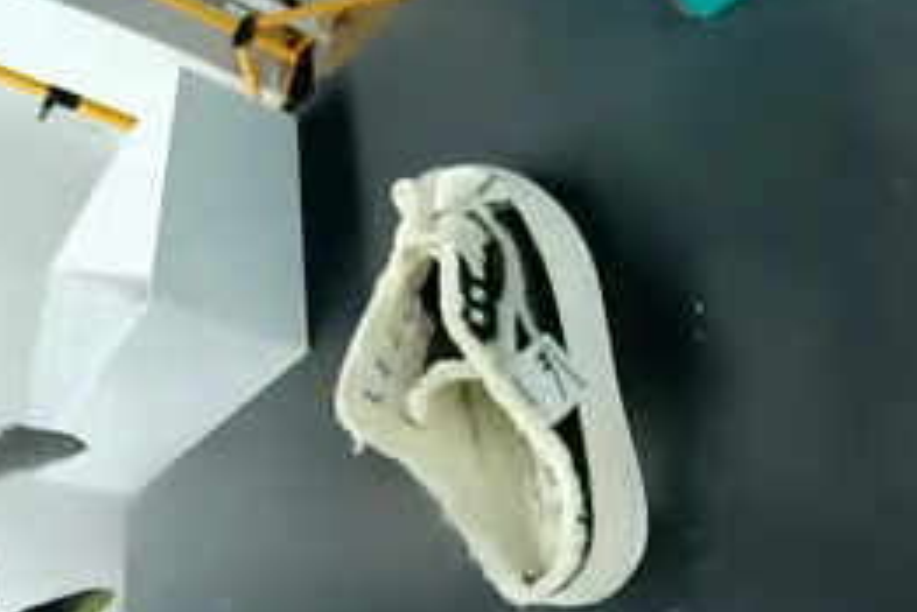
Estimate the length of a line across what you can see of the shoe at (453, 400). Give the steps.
Physical size ≈ 13.6 cm
Edges: (343, 425), (613, 365)
Size in pixels = √((613 − 343)² + (425 − 365)²) = 277 px
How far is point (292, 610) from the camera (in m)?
0.530
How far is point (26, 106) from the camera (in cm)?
181.8
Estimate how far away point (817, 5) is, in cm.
29.2
